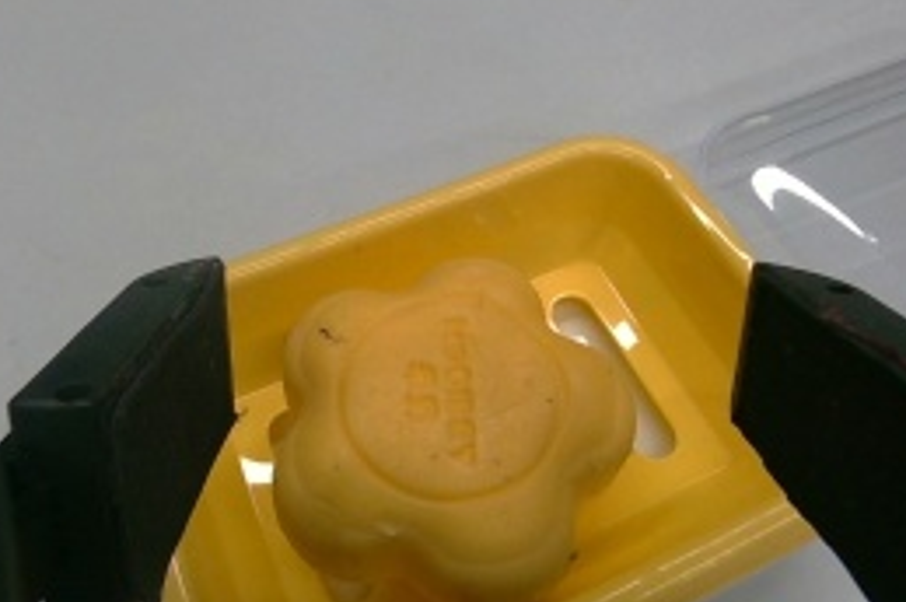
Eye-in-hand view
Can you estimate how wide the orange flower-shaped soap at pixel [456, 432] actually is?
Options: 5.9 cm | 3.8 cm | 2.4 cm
5.9 cm
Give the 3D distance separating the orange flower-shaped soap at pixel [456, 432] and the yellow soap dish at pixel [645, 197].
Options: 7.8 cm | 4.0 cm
7.8 cm
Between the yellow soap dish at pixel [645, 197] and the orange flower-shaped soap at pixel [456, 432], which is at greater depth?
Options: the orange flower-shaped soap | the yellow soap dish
the yellow soap dish
